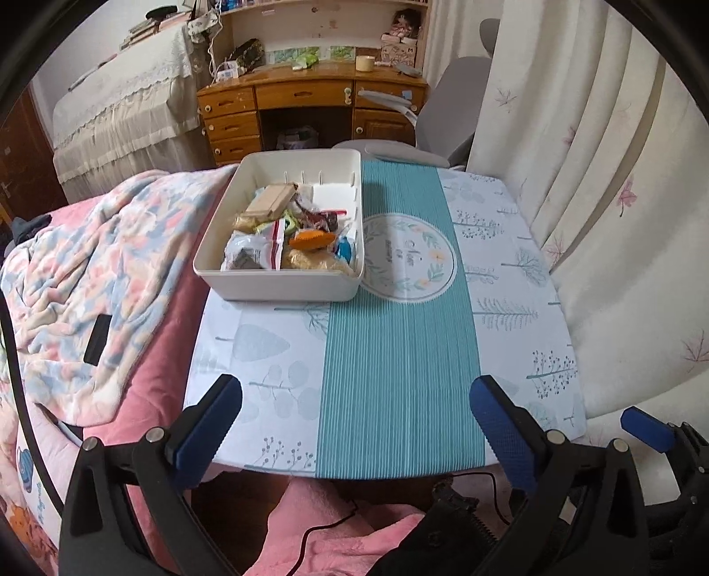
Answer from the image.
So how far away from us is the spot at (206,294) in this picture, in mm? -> It's roughly 670 mm from the lens.
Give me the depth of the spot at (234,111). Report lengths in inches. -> 42.2 in from the camera.
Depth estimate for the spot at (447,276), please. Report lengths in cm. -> Approximately 45.1 cm.
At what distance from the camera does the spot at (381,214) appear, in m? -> Roughly 0.520 m from the viewpoint.
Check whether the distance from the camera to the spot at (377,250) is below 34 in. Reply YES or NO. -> YES
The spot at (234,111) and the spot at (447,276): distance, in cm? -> I'd say 137.5 cm.
